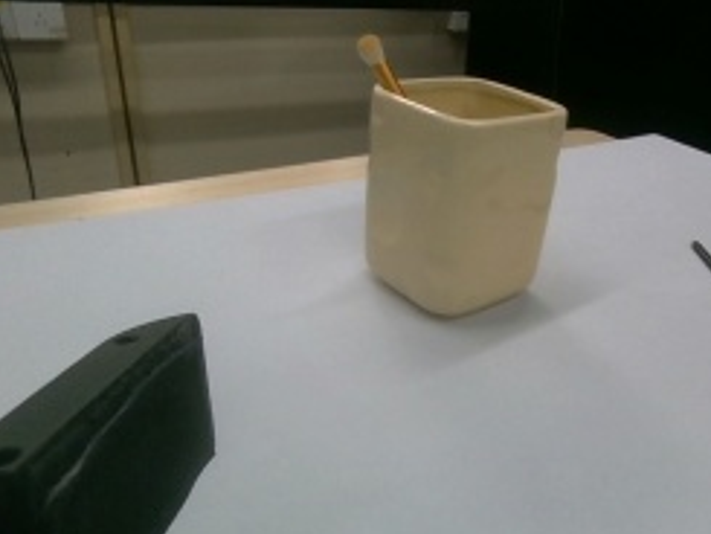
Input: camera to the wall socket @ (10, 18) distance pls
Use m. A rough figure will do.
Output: The distance between the lens and the wall socket @ (10, 18) is 1.26 metres.
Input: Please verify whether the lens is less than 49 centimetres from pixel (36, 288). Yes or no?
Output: yes
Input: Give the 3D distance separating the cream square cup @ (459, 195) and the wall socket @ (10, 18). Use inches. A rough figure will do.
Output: In the real scene, the cream square cup @ (459, 195) and the wall socket @ (10, 18) are separated by 49 inches, point to point.
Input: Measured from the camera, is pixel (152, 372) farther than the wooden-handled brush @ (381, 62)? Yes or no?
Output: no
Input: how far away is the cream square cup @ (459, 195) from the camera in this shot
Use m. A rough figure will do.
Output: Along the camera's viewing axis, the cream square cup @ (459, 195) is 0.30 metres out.
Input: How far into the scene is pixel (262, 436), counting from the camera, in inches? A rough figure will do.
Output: Measured from the camera, pixel (262, 436) is 10 inches away.
